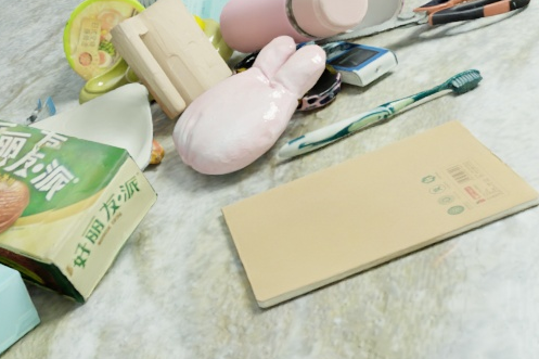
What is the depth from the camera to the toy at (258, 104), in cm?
90.4
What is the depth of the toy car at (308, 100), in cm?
97.2
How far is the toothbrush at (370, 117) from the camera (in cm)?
86.0
